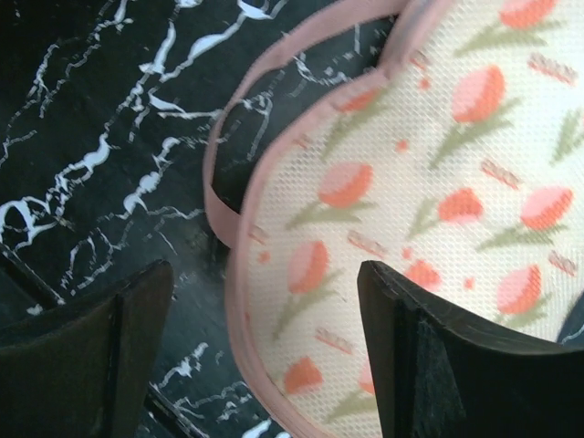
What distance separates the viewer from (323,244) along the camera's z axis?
0.671ft

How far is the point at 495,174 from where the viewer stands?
7.70 inches

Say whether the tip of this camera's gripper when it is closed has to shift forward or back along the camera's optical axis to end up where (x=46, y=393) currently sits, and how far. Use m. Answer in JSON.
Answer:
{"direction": "back", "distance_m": 0.083}

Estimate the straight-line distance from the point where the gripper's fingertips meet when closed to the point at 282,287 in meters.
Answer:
0.055

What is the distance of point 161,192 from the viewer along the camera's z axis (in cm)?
23.4

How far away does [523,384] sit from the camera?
0.052 m

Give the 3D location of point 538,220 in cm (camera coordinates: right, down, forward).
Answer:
(12.5, 0.1, 20.0)

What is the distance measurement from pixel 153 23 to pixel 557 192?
0.770 feet

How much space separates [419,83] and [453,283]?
10.3cm

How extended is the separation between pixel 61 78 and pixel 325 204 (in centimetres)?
16.8

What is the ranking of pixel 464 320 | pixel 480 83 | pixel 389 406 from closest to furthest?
pixel 464 320, pixel 389 406, pixel 480 83

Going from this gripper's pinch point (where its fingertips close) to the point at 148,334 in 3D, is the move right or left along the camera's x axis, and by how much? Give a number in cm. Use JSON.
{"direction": "left", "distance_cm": 3.3}

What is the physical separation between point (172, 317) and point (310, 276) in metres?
0.097

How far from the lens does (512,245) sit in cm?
20.1

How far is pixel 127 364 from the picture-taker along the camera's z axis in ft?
0.334

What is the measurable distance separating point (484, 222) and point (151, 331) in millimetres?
164

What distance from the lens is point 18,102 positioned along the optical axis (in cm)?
22.5

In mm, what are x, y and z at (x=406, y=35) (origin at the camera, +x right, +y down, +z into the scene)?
(56, -89, 193)

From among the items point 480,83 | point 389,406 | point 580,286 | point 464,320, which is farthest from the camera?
point 580,286

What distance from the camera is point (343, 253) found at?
0.206 meters

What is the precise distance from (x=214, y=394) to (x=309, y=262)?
116 millimetres

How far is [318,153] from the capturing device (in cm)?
20.2

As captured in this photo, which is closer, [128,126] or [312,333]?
[312,333]

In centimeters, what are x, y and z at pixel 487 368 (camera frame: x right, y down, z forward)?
(3.0, 2.3, 6.0)

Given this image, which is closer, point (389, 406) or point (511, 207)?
point (389, 406)

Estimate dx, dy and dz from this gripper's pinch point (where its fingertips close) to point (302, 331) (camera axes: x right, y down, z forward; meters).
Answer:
(0.016, 0.039, 0.053)

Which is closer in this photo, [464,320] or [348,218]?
[464,320]
